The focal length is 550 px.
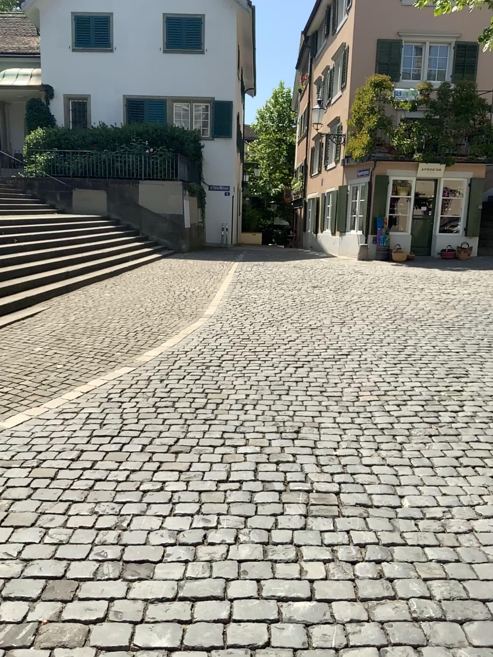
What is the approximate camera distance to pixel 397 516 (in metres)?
2.89

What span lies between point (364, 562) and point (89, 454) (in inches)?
74.0

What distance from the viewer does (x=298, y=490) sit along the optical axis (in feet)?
10.3

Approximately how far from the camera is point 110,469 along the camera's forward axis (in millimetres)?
3354

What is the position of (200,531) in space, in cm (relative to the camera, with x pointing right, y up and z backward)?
(-24, -103, -276)

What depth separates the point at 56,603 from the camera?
7.36ft

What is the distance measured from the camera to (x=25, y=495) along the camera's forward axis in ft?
10.2

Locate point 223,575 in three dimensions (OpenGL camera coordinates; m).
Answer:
(-0.11, -1.10, -2.42)

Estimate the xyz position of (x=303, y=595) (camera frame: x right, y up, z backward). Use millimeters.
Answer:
(232, -1124, -2289)

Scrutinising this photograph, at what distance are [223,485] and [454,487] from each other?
134cm

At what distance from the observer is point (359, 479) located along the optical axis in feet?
10.7

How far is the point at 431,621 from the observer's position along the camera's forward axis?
2.15m

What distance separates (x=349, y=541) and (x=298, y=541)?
25 centimetres

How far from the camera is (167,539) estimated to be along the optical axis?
2.69 m

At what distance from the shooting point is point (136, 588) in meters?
2.34
